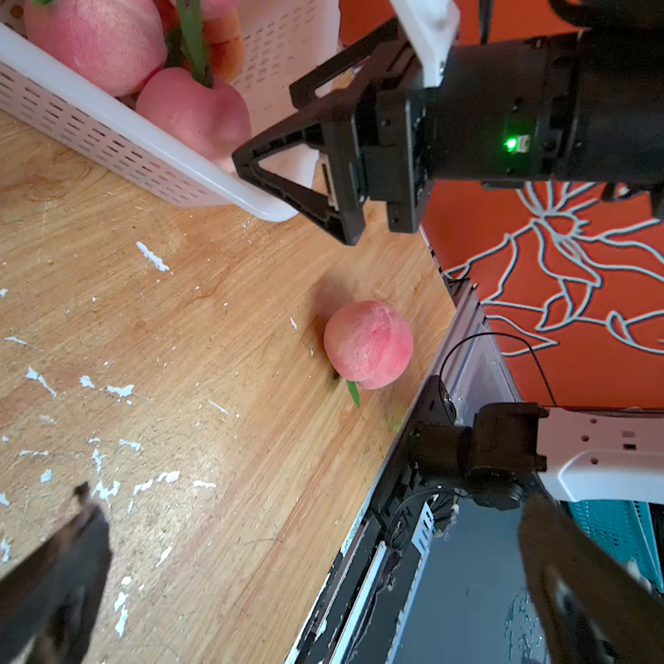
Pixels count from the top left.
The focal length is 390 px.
The peach seen at 367,336 lies to the gripper's right.
In the gripper's forward direction, the gap from the tips to the peach seen at 367,336 measures 24.5 cm.
